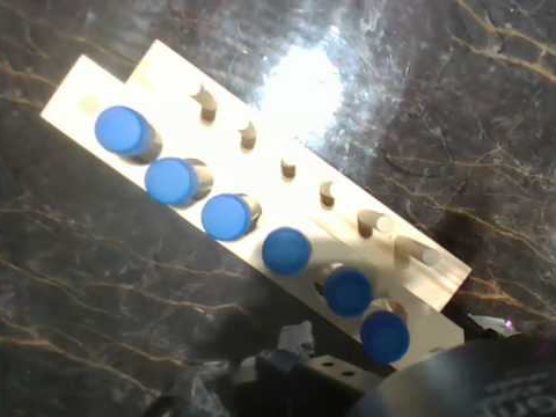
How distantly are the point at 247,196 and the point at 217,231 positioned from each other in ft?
0.083

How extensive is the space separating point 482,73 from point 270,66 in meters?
0.133

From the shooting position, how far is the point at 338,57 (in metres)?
0.327

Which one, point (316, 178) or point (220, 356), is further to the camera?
point (220, 356)

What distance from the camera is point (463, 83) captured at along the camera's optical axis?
1.070 ft

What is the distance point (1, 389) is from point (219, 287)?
6.09 inches

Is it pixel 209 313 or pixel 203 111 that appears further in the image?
pixel 209 313

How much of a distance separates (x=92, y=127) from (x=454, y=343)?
0.653 feet

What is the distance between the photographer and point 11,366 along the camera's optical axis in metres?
0.343

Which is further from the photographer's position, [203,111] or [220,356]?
[220,356]

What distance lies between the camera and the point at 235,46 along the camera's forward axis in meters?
0.327

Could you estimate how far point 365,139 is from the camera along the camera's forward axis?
329 mm

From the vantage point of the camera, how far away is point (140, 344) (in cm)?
34.1

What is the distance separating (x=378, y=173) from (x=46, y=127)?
20.8 centimetres

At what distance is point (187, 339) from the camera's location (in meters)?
0.340

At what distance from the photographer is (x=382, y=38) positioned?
32.5 cm

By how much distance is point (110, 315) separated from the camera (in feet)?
1.115

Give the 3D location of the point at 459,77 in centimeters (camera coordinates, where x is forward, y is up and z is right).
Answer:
(32.6, 8.2, 11.3)

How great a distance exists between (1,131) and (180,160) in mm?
172

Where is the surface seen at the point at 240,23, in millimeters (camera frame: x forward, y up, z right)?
(326, 114, -23)

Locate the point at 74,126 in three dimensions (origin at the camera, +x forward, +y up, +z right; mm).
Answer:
(248, 38, -94)
